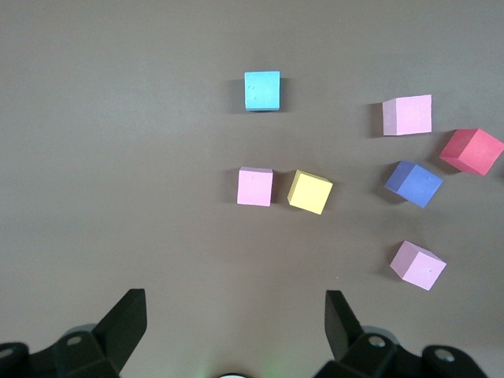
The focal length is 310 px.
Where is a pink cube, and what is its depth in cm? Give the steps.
Pixel: (417, 265)
Endpoints: (409, 281), (426, 250)
Size in pixels = √((426 − 409)² + (281 − 250)²) = 35 px
Physical size ≈ 6.9 cm
Depth = focal length × physical size / size in pixels = 310 × 6.9 / 35 = 61.1 cm
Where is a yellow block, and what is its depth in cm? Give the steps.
Pixel: (310, 189)
Endpoints: (291, 186), (327, 198)
Size in pixels = √((327 − 291)² + (198 − 186)²) = 38 px
Physical size ≈ 6.8 cm
Depth = focal length × physical size / size in pixels = 310 × 6.8 / 38 = 55.5 cm
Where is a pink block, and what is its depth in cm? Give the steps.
Pixel: (406, 114)
Endpoints: (406, 97), (409, 134)
Size in pixels = √((409 − 406)² + (134 − 97)²) = 37 px
Physical size ≈ 6.3 cm
Depth = focal length × physical size / size in pixels = 310 × 6.3 / 37 = 52.8 cm
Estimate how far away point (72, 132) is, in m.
0.603
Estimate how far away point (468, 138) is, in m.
0.533
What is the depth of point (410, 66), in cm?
56.3
